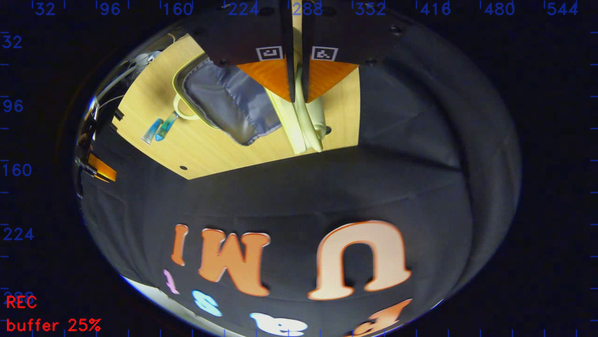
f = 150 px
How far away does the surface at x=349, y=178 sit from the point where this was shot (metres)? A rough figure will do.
0.59
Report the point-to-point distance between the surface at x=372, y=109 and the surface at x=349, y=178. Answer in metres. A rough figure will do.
0.46
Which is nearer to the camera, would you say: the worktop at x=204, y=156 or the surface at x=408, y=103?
surface at x=408, y=103
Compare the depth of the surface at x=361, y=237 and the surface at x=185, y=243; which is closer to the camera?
surface at x=361, y=237
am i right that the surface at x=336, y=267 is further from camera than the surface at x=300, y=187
no
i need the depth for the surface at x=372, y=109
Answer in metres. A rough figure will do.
0.69
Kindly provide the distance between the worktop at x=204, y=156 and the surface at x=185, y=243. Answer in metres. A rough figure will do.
0.59
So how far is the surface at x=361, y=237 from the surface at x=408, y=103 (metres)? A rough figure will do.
0.73
